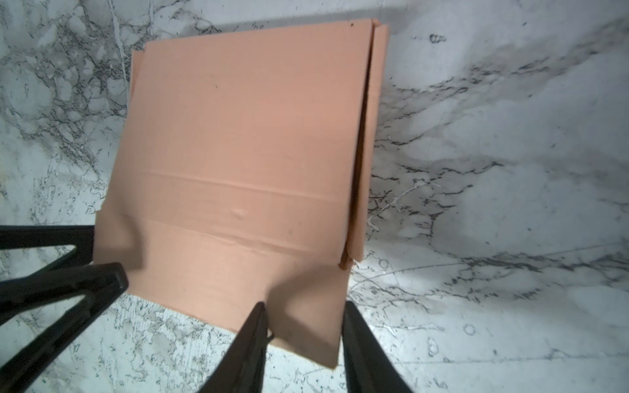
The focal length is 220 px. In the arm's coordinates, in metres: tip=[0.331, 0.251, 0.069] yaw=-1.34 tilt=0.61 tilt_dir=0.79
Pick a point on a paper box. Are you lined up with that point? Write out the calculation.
Paper box: at (232, 215)
Where the gripper would land if it went straight down: (302, 314)
Gap right in the picture ≈ -0.034 m
Gap up in the picture ≈ 0.039 m
Picture right, in the arm's axes = (cos(yaw), sin(yaw)) = (cos(-1.34), sin(-1.34)) = (0.229, -0.973)
Picture up, in the arm's axes = (-sin(yaw), cos(yaw)) = (0.973, 0.229)
Move = gap right * picture right + gap up * picture up = -0.034 * (0.229, -0.973) + 0.039 * (0.973, 0.229) = (0.030, 0.042) m
Goal = tip + move = (0.331, 0.251) + (0.030, 0.042) = (0.361, 0.293) m
Length of the move = sqrt(0.030^2 + 0.042^2) = 0.052 m
Lined up (within 0.02 m)? 0.052 >= 0.02, so no
